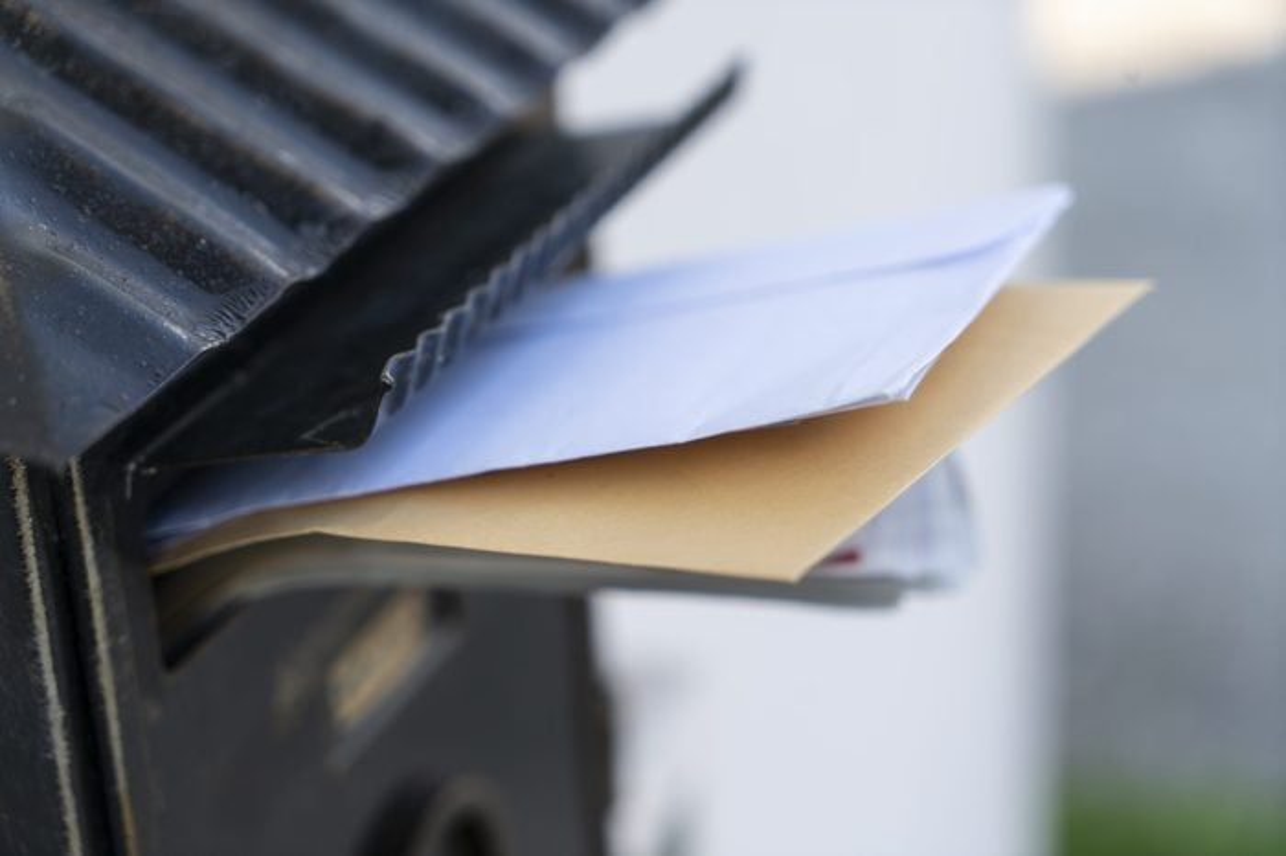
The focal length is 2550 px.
**Quick one: depth of the folded white paper? Reply in plain English.**
49.6 cm from the camera.

**How much distance separates the camera from the brown envelope at column 721, row 474? Reply in plain English.**
The depth is 46.0 cm.

